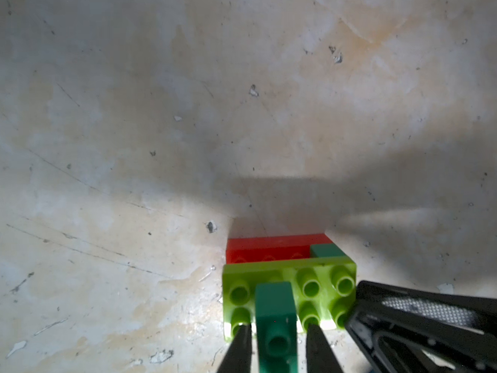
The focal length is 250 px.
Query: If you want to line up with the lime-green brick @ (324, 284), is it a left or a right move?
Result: Right
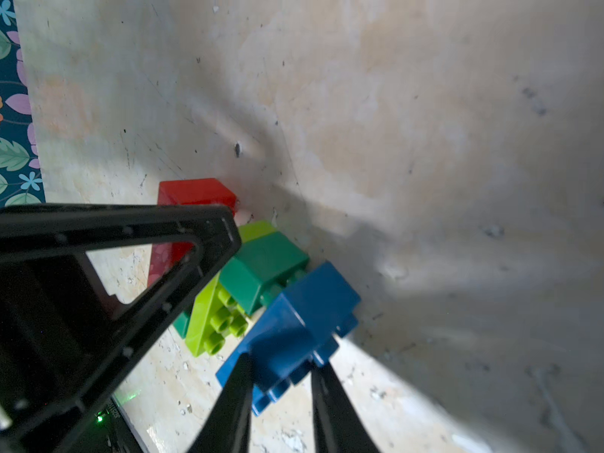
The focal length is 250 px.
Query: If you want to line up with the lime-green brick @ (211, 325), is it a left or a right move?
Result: Left
